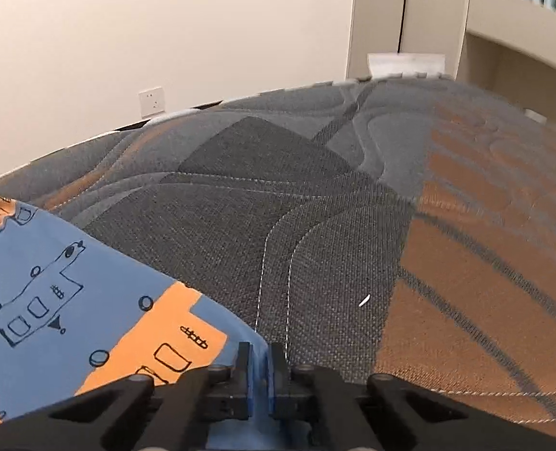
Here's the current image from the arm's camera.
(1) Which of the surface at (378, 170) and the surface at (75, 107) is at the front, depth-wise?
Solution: the surface at (378, 170)
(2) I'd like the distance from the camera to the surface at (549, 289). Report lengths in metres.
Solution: 0.222m
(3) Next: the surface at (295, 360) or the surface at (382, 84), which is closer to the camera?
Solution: the surface at (295, 360)
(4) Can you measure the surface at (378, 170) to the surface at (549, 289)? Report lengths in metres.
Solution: 0.192m
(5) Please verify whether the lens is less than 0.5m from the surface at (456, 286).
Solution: yes
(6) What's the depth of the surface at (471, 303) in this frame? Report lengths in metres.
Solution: 0.207m
